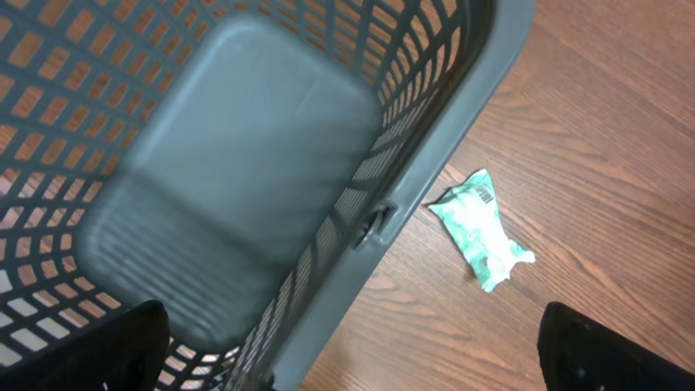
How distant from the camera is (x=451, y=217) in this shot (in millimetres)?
437

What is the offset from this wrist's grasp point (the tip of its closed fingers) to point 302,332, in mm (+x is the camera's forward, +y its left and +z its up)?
(69, 21, -30)

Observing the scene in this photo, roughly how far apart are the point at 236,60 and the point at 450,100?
1.102 feet

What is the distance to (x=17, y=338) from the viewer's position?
30.4 cm

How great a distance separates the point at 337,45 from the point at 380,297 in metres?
0.295

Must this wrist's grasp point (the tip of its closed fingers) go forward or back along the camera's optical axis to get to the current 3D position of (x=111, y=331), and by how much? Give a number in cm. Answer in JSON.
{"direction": "back", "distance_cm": 1.9}

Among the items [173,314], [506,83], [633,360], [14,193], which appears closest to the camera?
[633,360]

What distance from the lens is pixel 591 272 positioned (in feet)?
1.436

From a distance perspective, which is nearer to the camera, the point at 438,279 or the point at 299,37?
the point at 299,37

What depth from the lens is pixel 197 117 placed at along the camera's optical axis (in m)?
0.417

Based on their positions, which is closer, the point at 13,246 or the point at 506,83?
the point at 13,246

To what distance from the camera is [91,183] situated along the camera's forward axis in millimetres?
386

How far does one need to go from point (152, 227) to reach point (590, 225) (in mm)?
536

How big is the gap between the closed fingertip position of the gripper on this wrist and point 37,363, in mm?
64

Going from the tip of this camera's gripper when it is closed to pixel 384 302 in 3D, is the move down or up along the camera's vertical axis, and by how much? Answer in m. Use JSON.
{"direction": "down", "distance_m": 0.097}

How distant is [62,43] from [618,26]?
0.603m

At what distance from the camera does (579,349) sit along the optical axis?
0.074m

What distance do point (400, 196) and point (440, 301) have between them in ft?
1.053

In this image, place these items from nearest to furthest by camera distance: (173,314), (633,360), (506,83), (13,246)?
(633,360) < (13,246) < (173,314) < (506,83)

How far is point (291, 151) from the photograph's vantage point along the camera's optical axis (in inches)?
16.46

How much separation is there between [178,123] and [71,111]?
11.2 centimetres

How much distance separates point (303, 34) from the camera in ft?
1.278

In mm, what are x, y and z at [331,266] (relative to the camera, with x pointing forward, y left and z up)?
(169, 8, -33)

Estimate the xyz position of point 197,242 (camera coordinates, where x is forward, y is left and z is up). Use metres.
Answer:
(0.416, 0.180, -0.054)

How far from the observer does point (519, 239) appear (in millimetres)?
438

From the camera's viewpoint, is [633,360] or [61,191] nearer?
[633,360]

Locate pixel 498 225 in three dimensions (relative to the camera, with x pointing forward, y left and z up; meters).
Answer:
(0.438, -0.186, -0.036)
